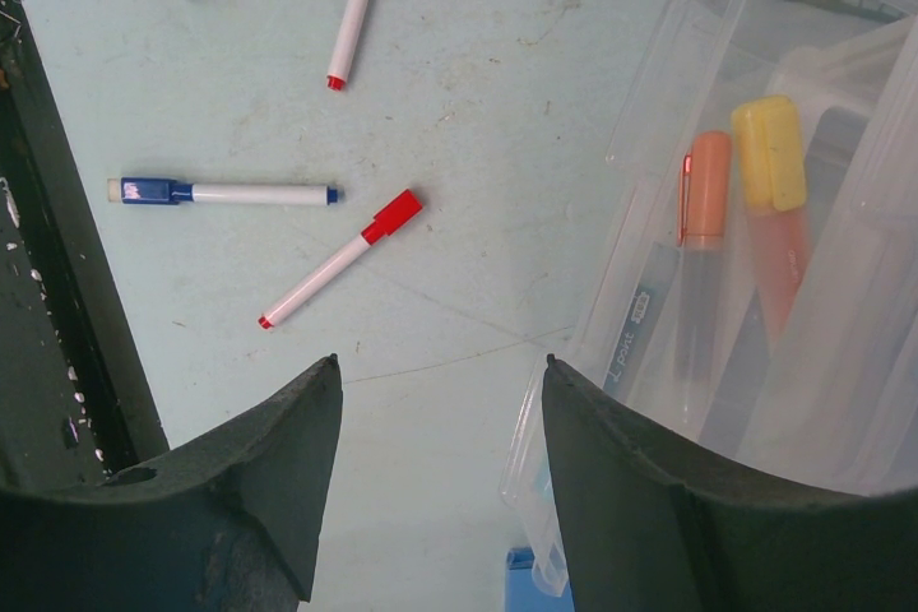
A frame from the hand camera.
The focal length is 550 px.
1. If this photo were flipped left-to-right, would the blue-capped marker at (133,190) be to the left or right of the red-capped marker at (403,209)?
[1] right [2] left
1
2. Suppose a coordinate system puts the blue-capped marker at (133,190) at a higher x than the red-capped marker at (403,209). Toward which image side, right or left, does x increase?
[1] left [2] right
1
